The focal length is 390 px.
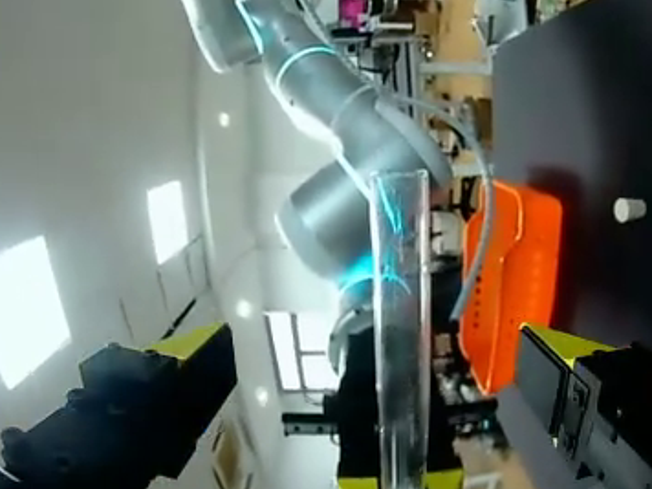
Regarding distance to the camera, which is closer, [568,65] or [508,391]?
[568,65]

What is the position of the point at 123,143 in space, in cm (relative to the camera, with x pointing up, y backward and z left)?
(67.0, -249.4, 149.4)

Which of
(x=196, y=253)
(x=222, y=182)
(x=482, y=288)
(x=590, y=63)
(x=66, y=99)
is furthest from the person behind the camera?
(x=222, y=182)

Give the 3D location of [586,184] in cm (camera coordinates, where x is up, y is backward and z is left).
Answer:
(5.9, -35.7, -28.7)

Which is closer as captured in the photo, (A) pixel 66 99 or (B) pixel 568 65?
(B) pixel 568 65

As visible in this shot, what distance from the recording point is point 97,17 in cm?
192.3

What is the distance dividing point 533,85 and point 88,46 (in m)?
2.54

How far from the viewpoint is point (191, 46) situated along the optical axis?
11.474 feet

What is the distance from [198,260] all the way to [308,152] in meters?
2.23

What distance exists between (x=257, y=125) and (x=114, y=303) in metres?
3.52

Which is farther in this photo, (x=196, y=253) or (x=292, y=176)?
(x=292, y=176)

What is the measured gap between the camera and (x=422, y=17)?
375.2 cm

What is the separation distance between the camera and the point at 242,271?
5.07m

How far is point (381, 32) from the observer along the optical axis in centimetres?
433.6

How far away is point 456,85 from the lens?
10.656 feet

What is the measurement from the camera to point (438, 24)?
369.2cm

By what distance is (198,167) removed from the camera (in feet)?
12.39

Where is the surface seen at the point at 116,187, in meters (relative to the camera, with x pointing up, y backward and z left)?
(0.341, -2.422, 1.476)

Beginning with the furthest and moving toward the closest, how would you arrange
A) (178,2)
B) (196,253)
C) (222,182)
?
(222,182) > (196,253) > (178,2)

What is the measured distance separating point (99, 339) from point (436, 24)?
14.394ft

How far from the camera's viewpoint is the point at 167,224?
10.292 ft

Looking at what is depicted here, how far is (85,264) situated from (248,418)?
320.1 cm

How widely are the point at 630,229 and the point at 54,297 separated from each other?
7.311 ft
